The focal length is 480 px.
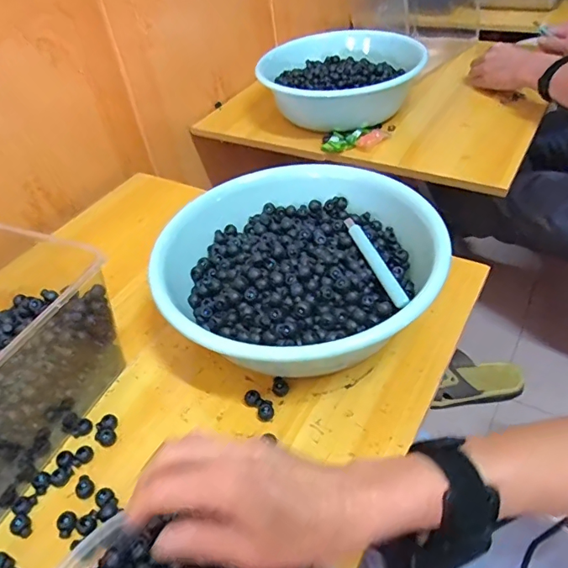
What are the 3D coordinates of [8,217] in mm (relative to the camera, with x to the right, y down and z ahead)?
(-399, -97, 689)

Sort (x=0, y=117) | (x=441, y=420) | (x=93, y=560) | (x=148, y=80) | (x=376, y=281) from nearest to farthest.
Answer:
(x=93, y=560)
(x=376, y=281)
(x=0, y=117)
(x=148, y=80)
(x=441, y=420)

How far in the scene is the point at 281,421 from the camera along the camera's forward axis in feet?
1.49

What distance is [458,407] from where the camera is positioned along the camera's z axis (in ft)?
3.14

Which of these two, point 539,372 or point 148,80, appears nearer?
point 148,80

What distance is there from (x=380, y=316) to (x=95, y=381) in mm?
291

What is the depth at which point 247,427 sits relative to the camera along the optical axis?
17.82 inches

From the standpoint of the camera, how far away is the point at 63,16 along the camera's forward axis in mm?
676

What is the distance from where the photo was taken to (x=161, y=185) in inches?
29.99

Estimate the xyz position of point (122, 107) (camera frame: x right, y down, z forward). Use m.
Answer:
(-0.273, -0.299, 0.803)

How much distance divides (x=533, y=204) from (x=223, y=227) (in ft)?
2.08

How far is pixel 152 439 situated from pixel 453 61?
107.7 centimetres

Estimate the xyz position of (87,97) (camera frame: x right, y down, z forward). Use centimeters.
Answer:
(-30.8, -29.2, 74.6)

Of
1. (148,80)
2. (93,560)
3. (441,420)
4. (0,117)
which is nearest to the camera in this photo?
(93,560)

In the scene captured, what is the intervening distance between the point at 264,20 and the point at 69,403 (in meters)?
0.89

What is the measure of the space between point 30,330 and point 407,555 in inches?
12.65

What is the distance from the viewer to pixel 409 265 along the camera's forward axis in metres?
0.53

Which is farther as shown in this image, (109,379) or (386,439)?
(109,379)

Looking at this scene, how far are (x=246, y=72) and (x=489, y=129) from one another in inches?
19.95

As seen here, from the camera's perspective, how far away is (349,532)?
0.26 meters

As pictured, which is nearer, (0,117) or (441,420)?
(0,117)

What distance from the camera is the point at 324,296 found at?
18.58 inches

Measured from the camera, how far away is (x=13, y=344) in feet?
1.23
